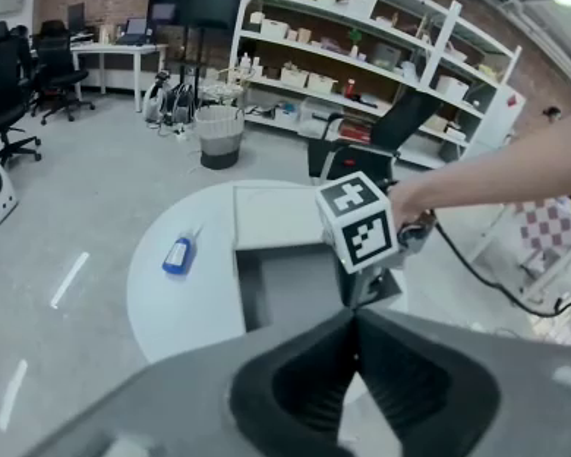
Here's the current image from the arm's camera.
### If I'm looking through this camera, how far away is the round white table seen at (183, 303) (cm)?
32

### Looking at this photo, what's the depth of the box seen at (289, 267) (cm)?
38

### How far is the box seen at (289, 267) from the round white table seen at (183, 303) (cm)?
17

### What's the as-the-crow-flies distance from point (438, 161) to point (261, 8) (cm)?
301

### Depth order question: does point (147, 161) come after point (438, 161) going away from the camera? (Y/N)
N.

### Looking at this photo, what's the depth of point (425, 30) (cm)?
147

